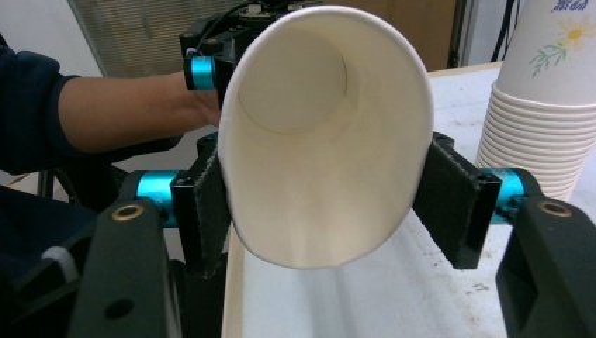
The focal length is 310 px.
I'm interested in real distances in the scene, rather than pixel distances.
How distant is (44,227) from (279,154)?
28.2cm

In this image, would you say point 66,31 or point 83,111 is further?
point 66,31

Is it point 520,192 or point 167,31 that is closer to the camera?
point 520,192

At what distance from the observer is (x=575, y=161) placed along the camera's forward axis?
220mm

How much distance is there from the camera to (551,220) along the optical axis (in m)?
0.068

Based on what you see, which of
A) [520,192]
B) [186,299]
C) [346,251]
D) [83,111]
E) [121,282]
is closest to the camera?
[121,282]

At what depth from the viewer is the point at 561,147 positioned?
0.214 m

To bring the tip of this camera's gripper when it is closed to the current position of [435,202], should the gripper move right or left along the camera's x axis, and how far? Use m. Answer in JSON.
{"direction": "right", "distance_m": 0.035}

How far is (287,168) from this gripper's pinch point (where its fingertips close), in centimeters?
3.5

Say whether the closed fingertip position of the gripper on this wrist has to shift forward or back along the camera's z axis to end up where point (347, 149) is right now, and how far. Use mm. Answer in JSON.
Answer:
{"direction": "forward", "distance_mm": 29}

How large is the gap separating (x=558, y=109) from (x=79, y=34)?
222.9cm

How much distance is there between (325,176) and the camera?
5.62 inches

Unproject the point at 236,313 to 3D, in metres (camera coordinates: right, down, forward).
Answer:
(-0.042, 0.101, 0.213)

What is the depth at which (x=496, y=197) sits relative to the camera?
3.06 inches

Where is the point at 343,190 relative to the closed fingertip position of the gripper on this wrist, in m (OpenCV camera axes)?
(0.011, 0.001, 0.022)

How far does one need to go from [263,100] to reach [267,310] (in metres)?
0.149

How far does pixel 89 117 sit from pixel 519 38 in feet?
1.258

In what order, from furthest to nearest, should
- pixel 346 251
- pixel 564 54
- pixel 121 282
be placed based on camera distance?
1. pixel 564 54
2. pixel 346 251
3. pixel 121 282

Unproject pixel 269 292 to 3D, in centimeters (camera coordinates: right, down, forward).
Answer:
(-2.0, 9.0, 22.3)

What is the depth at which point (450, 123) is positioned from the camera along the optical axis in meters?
0.405

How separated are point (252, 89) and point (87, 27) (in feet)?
7.034

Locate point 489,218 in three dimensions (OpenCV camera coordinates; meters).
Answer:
(0.051, 0.013, 0.081)

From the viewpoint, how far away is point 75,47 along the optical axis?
1.772 m

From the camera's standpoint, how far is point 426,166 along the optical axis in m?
0.101

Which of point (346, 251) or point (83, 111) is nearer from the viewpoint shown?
point (346, 251)

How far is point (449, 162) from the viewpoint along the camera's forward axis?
89 millimetres
